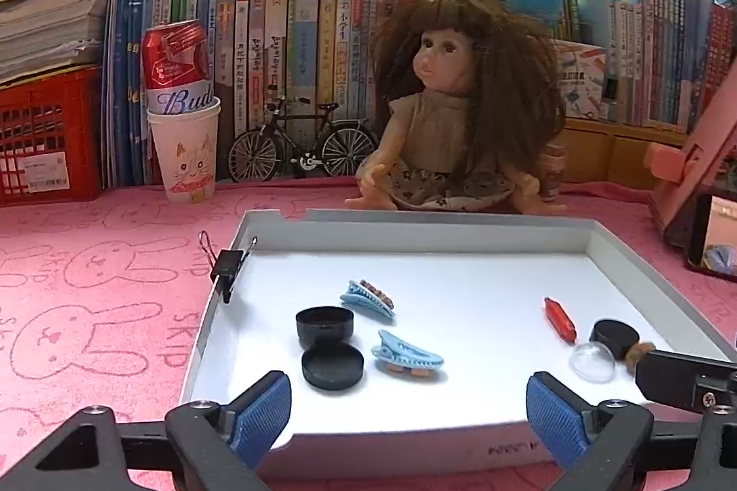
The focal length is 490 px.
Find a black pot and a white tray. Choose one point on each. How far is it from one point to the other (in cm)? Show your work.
Black pot: at (325, 323), depth ≈ 27.7 cm
White tray: at (415, 455), depth ≈ 19.3 cm
Difference in the image plane ≈ 6.8 cm
Depth difference = 27.7 − 19.3 = 8.4 cm
Total distance = √(difference in the image plane² + depth difference²) = √(6.8² + 8.4²) = 10.8 cm
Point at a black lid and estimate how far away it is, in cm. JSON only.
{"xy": [334, 368], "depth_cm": 25.4}
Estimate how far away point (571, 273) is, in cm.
39.5
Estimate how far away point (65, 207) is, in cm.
44.0
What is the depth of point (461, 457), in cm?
19.9
